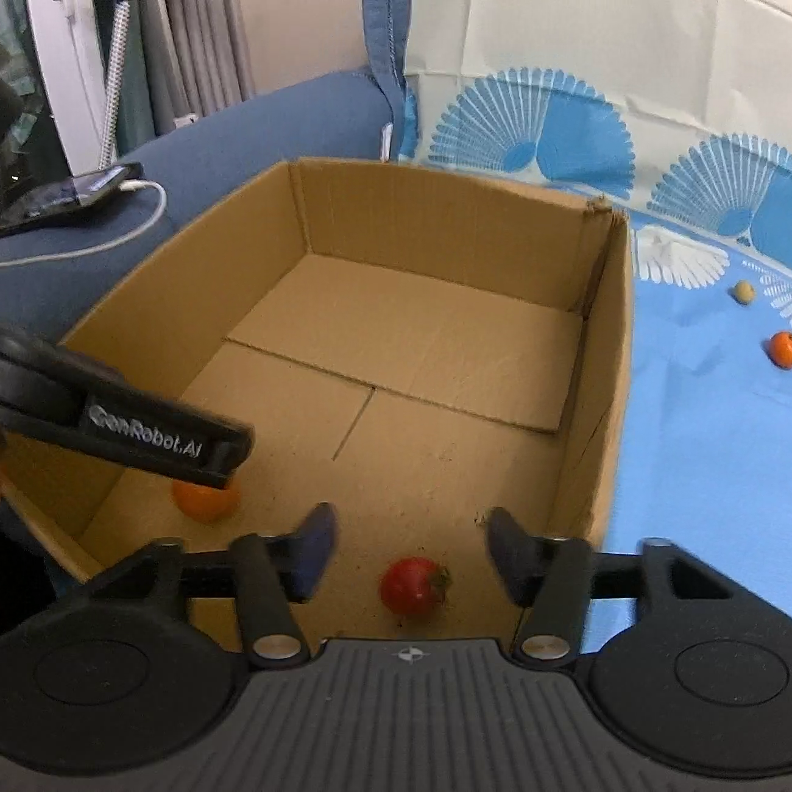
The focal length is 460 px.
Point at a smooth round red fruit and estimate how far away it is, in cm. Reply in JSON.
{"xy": [415, 584], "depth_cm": 19.8}
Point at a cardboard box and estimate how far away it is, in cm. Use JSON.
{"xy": [418, 342], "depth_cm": 33.8}
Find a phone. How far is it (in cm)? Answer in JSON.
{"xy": [63, 201], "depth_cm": 25.0}
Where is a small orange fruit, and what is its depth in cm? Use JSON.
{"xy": [205, 504], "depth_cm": 23.6}
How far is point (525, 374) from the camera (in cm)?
31.2
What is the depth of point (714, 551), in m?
0.246
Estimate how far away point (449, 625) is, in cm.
20.9
